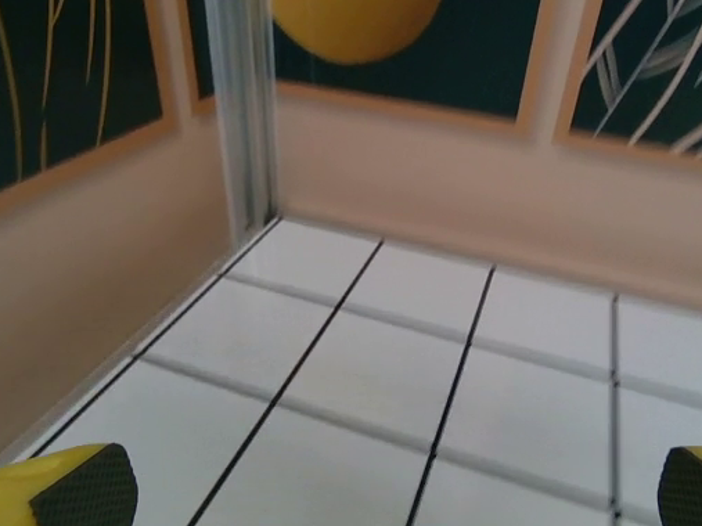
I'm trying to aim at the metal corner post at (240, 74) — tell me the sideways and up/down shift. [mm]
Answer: 129 mm to the left, then 17 mm up.
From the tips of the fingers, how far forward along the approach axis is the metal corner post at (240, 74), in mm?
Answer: Around 416 mm.
